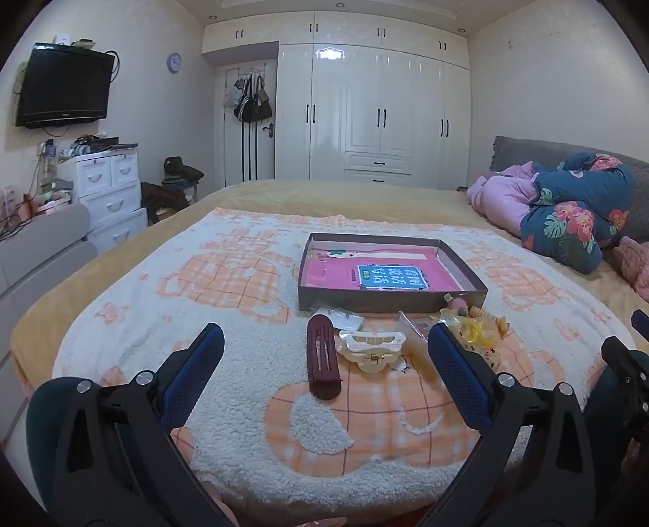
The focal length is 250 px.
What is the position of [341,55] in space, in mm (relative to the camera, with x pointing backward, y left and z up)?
(-2161, -197, 2314)

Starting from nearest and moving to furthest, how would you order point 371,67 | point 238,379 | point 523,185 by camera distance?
point 238,379
point 523,185
point 371,67

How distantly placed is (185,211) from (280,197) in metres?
0.440

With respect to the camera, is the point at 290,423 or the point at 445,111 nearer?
the point at 290,423

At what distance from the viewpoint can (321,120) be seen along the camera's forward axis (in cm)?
249.9

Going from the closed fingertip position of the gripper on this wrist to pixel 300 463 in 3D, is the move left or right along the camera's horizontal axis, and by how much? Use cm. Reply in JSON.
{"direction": "left", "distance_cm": 1.9}

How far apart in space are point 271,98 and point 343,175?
1446 mm

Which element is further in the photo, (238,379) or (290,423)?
(238,379)

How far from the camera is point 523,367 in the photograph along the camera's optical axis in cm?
21.9

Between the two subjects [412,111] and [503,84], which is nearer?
[503,84]

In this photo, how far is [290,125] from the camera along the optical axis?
2.525 m

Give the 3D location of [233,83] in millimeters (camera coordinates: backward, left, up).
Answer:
(-2689, 1261, 2427)

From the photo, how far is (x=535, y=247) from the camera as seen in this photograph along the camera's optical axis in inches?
24.37

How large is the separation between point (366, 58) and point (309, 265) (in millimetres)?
2909

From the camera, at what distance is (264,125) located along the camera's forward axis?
292.5 cm

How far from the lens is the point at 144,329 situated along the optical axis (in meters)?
0.261

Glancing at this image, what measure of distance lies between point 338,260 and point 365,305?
174 mm

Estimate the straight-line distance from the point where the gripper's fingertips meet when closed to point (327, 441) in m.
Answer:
0.129

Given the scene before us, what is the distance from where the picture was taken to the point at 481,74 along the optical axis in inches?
75.78

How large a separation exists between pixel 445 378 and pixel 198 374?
0.321ft

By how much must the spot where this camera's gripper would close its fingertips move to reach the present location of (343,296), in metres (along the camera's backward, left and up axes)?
(-0.210, -0.027, -0.019)

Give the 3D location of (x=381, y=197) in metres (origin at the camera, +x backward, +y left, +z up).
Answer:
(-1.264, -0.299, 0.317)

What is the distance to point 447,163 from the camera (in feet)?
8.663

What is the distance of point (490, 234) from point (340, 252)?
604mm

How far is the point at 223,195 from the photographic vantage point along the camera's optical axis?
1180mm

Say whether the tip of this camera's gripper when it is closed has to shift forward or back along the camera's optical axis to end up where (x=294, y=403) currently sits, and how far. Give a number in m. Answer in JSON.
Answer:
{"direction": "forward", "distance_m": 0.073}

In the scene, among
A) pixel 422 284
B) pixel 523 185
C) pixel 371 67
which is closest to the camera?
pixel 422 284
